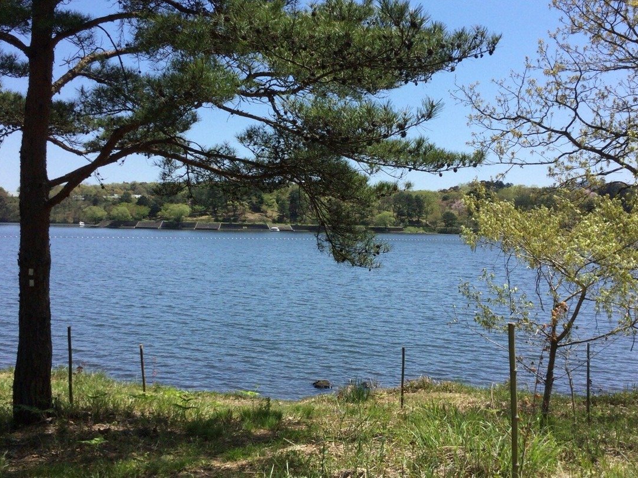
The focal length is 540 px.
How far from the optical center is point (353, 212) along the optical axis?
7692 millimetres

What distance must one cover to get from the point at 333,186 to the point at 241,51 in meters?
2.09

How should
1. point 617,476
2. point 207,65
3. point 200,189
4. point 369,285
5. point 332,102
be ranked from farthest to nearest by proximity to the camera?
point 369,285, point 200,189, point 332,102, point 207,65, point 617,476

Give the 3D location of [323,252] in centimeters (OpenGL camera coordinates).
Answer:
(7, -20, -817)

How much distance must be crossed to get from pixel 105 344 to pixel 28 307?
1233 centimetres

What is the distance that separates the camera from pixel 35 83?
6861 millimetres

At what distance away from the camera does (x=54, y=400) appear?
6.85 meters

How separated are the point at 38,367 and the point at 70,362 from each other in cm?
122

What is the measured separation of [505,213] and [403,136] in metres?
2.23

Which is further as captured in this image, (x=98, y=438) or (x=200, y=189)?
(x=200, y=189)

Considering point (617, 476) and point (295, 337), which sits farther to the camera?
point (295, 337)

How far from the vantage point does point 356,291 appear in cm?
3406

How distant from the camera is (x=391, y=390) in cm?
1211

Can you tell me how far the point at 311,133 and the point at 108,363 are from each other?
1181 cm

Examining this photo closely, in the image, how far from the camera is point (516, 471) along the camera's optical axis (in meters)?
3.87

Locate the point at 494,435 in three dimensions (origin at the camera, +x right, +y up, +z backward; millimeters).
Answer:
(1510, -1691, -4661)

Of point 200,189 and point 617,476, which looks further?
point 200,189

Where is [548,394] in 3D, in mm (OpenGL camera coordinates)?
(3031, -2058, -7138)

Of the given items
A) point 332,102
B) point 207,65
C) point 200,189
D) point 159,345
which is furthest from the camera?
point 159,345

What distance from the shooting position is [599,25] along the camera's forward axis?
31.1 feet

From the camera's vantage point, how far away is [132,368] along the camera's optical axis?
49.5 feet

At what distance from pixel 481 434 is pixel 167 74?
460 cm

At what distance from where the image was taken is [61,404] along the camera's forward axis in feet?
23.1
